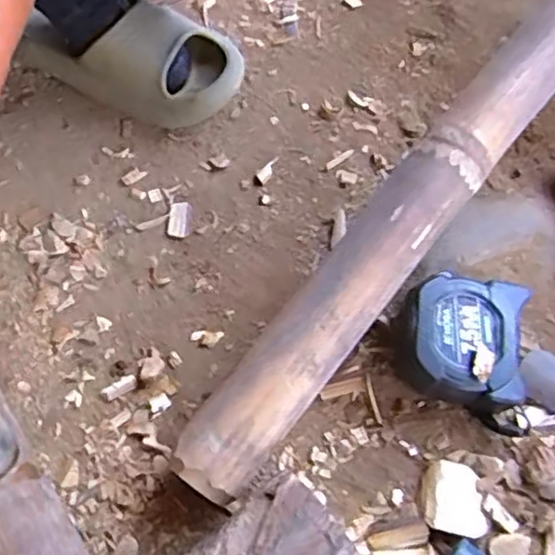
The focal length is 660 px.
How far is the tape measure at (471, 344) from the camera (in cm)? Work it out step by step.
Edges: (500, 281), (501, 435)
True size: about 10.2 cm
Apparent size = sqrt((501 - 500)^2 + (435 - 281)^2) = 154 px
Distance = focal length * true size / apparent size = 660 * 10.2 / 154 = 43.7 cm
